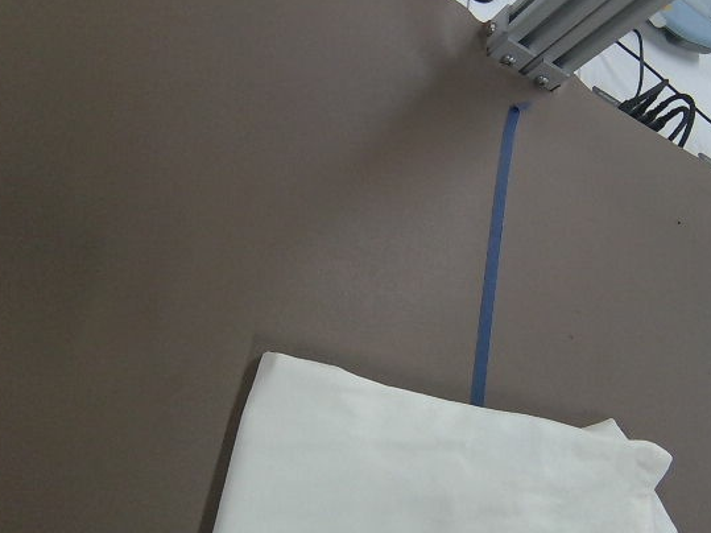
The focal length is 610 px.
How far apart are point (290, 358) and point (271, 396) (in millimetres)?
22

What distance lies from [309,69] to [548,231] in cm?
20.1

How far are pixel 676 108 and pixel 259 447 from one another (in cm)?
54.8

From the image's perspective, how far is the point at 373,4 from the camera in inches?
16.55

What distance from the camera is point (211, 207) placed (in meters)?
0.328

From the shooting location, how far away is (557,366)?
0.406 meters

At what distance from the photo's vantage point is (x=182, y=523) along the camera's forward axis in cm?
28.0

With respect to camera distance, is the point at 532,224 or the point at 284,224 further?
the point at 532,224

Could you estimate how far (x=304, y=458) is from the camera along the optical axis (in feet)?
1.018

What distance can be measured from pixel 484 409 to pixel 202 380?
0.557 feet

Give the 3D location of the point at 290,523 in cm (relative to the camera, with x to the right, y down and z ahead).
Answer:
(-3.1, 12.5, 29.8)

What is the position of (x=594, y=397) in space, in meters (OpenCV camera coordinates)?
(0.164, 0.090, 0.413)

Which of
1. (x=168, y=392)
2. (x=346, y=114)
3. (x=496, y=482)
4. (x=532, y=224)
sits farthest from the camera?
(x=532, y=224)

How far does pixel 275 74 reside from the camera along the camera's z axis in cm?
36.9

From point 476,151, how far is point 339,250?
138 mm

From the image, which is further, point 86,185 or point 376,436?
point 376,436

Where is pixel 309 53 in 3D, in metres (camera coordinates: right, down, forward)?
(-0.028, -0.132, 0.385)

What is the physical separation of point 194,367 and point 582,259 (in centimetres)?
29.0

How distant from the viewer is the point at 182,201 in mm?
322

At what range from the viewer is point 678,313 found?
0.482 m

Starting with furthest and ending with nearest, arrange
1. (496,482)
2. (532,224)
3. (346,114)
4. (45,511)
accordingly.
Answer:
(532,224) → (346,114) → (496,482) → (45,511)

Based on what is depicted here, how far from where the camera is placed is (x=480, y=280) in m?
0.397

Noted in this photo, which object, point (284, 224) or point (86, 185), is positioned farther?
point (284, 224)
